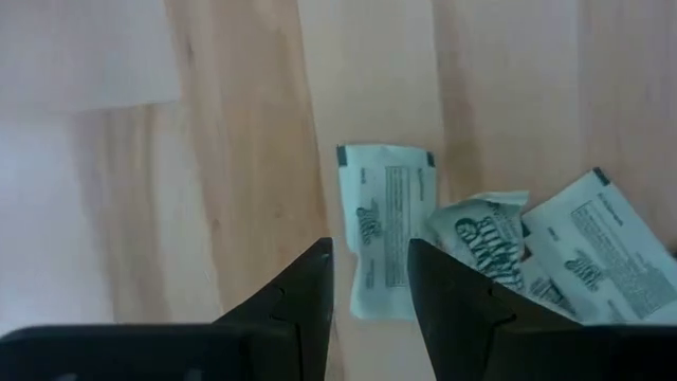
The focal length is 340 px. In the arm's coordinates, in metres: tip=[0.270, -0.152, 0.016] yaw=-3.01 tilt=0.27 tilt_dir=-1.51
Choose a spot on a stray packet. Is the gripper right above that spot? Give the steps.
Stray packet: at (386, 173)
Spot straight below the gripper: (369, 245)
Error right in the picture ≈ 0.005 m
Error up in the picture ≈ 0.026 m
Picture right, in the arm's axes = (cos(yaw), sin(yaw)) = (cos(-3.01), sin(-3.01)) = (-0.991, -0.131)
Picture up, in the arm's axes = (-sin(yaw), cos(yaw)) = (0.131, -0.991)
Move = error right · picture right + error up · picture up = 0.005 · (-0.991, -0.131) + 0.026 · (0.131, -0.991) = (-0.002, -0.026) m
Goal = tip + move = (0.270, -0.152) + (-0.002, -0.026) = (0.268, -0.178) m
Length of the move = √((-0.002)² + (-0.026)²) = 0.026 m
Lined up (within 0.02 m)? 0.026 ≥ 0.02, so no
